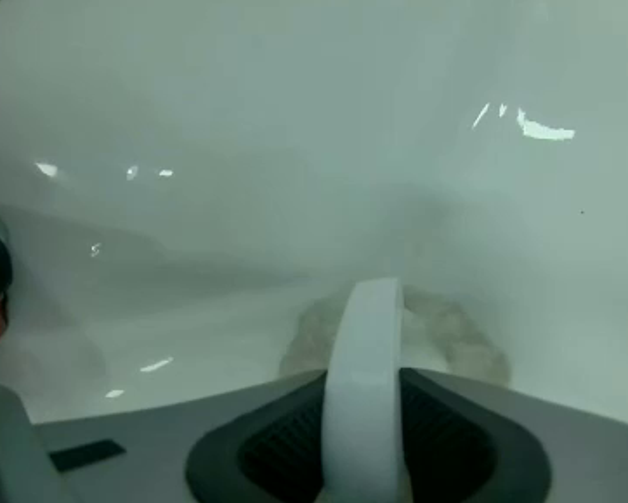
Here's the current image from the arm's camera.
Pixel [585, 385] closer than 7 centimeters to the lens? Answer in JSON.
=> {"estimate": false}
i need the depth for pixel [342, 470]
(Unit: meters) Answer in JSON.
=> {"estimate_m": 0.086}
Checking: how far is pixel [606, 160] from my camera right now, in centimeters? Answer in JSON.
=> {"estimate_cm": 12.0}
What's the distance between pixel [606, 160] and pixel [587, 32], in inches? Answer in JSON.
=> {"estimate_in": 7.8}
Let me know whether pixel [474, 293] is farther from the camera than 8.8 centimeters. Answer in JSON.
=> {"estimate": true}
